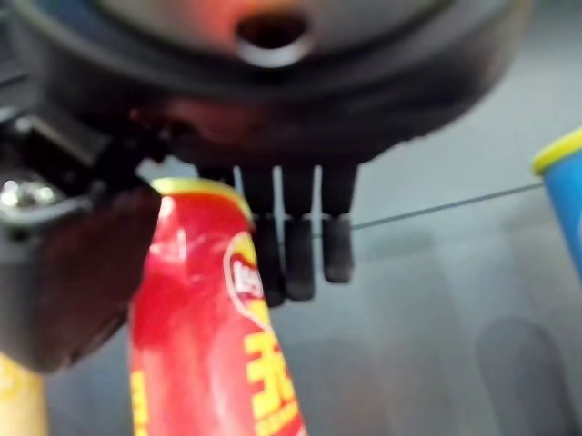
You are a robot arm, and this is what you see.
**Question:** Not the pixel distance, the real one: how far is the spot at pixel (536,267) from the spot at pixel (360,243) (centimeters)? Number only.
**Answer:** 14.3

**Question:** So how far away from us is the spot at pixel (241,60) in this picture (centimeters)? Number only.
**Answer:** 4.5

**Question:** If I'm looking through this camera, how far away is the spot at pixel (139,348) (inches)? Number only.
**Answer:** 3.2

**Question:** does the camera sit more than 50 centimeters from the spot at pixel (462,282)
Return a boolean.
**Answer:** False

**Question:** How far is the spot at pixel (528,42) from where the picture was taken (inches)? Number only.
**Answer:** 10.9

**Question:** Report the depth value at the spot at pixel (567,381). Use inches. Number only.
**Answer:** 8.2

